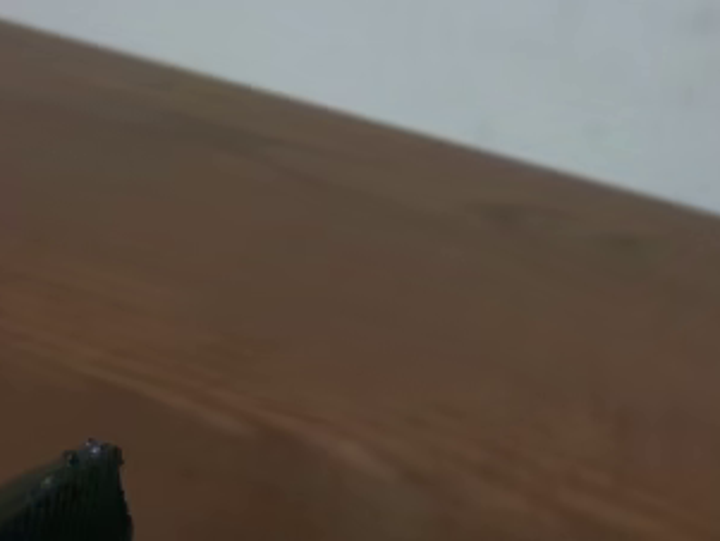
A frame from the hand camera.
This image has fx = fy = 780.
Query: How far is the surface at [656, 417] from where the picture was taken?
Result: 37.8 cm
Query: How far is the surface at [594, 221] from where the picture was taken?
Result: 54.7 cm
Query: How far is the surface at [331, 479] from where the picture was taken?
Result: 32.8 cm
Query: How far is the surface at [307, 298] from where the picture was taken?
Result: 43.1 cm
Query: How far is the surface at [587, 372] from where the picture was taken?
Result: 40.4 cm
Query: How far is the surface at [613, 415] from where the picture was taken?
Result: 37.7 cm
